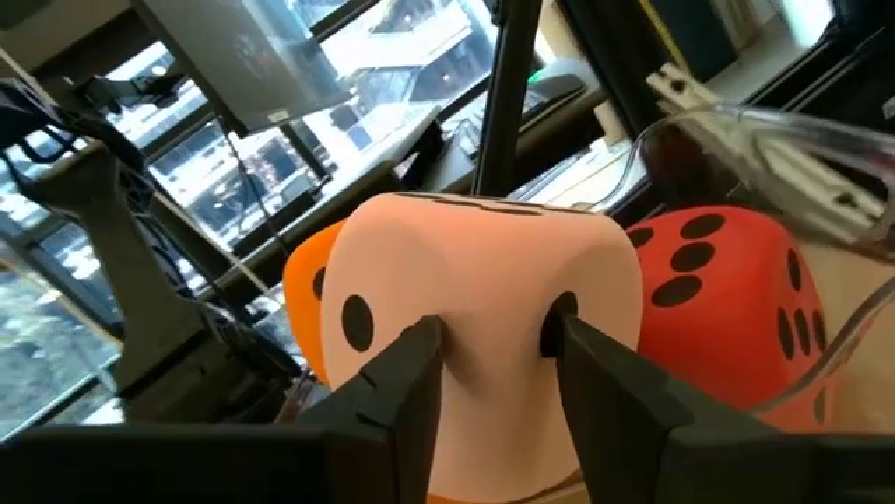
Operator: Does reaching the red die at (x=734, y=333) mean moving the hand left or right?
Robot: right
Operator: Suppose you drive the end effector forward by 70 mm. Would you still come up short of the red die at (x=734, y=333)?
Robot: No
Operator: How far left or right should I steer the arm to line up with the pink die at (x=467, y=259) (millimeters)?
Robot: left by 6
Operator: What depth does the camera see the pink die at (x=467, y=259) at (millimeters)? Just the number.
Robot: 105
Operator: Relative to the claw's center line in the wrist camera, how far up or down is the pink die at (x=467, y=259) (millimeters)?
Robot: up by 19
